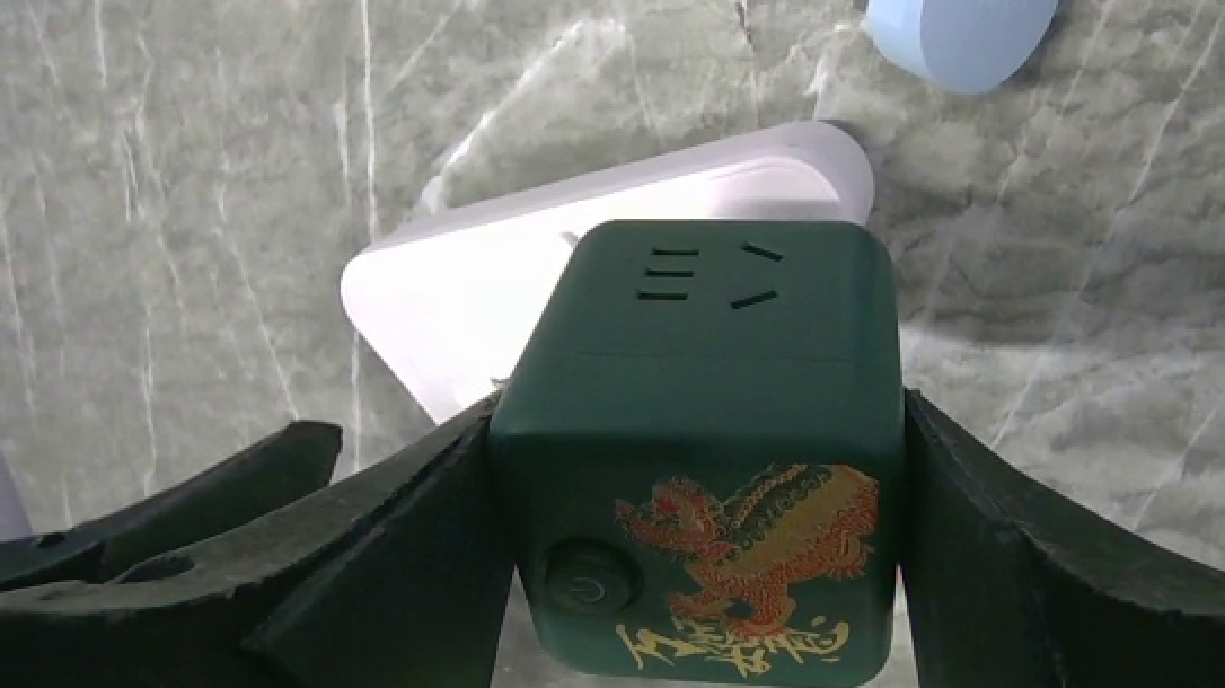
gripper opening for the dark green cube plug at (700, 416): 54 mm
